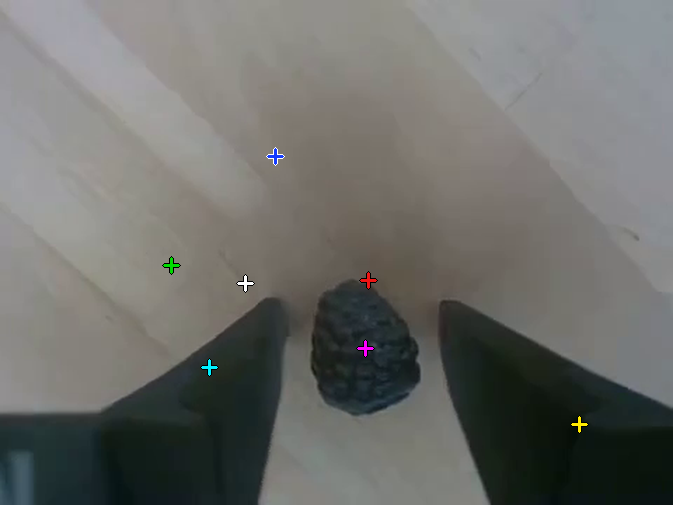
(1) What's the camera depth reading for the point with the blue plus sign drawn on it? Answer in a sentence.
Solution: The point with the blue plus sign drawn on it has a depth from the camera of 0.078 m.
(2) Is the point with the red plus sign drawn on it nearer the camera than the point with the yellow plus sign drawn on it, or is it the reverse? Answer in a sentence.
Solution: Comparing the point with the red plus sign drawn on it and the point with the yellow plus sign drawn on it, the smaller distance from the camera belongs to the point with the yellow plus sign drawn on it.
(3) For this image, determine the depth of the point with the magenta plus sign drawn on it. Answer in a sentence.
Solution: In this image, the depth of the point with the magenta plus sign drawn on it is roughly 0.077 m.
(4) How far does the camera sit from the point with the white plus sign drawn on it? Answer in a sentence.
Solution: The distance from the camera to the point with the white plus sign drawn on it is 0.084 m.
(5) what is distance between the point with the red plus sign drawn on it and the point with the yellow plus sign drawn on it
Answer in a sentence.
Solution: The vector from the point with the red plus sign drawn on it to the point with the yellow plus sign drawn on it has a length of 0.041 m.
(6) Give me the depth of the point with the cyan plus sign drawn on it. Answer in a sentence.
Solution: The range from the camera to the point with the cyan plus sign drawn on it is 0.070 m.
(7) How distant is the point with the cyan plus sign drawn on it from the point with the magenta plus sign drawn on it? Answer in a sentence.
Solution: The real-world distance between the point with the magenta plus sign drawn on it and the point with the cyan plus sign drawn on it is approximately 0.025 m.
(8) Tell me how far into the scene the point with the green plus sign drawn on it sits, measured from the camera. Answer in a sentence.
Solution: The depth of the point with the green plus sign drawn on it is 0.083 m.
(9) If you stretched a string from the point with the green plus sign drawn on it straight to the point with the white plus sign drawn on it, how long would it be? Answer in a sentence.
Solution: In the real scene, the point with the green plus sign drawn on it and the point with the white plus sign drawn on it are separated by 0.014 m, point to point.
